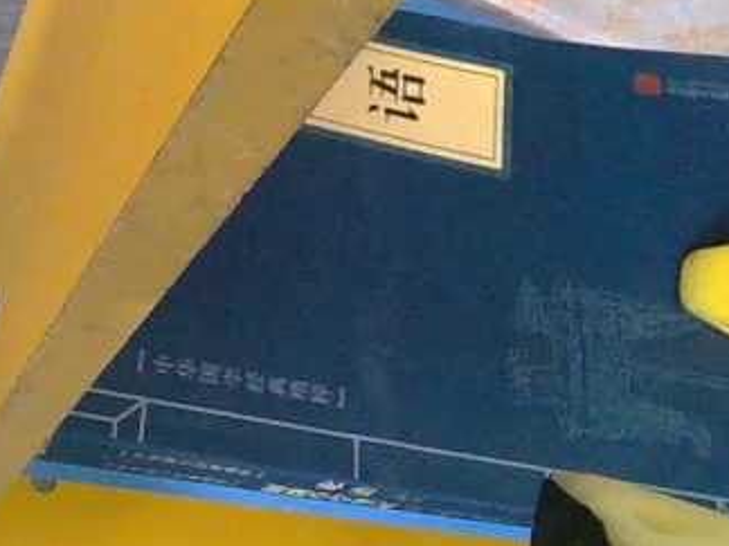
### Tell me: the surface at 538,129 or the surface at 109,284, which is nearer the camera? Use a full sentence.
In this photo, of the surface at 538,129 and the surface at 109,284, the one closer to the camera is the surface at 109,284.

### How far does the surface at 505,183 lie from the point of view of this shot (cm)? Use a full sentence.
Along the camera's viewing axis, the surface at 505,183 is 24.1 cm out.

### What's the range from the camera to the surface at 685,477 (cm)? Use a full sentence.
The surface at 685,477 lies at roughly 23.6 cm from the camera.

### Need depth of the surface at 430,237 from the camera. (in cm) Use a full sentence.
The camera is separated from the surface at 430,237 by 22.7 cm.

### Camera-to-surface at 115,149 range (cm)? Use a full sentence.
The range from the camera to the surface at 115,149 is 11.8 cm.

### Measure how far the surface at 318,79 and the surface at 115,149 are from each other. (in cm) Use a full sentence.
The surface at 318,79 and the surface at 115,149 are 4.2 cm apart.

### Give an estimate of the distance between the surface at 109,284 and the surface at 685,477. (in cm) Use a full sentence.
The segment joining the surface at 109,284 and the surface at 685,477 has a length of 16.7 cm.

